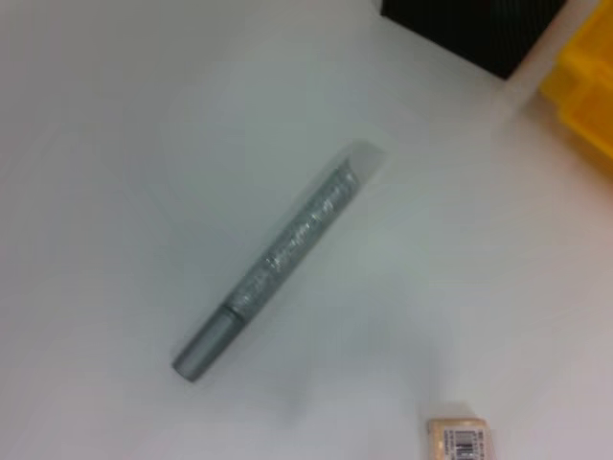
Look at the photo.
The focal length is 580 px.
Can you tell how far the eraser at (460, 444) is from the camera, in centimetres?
23.1 centimetres
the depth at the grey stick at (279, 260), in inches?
9.7 inches
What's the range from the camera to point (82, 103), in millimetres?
274 millimetres
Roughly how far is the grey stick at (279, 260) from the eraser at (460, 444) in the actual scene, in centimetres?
10.3 centimetres
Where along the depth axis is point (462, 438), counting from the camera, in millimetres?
231 millimetres
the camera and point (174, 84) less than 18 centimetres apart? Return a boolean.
False
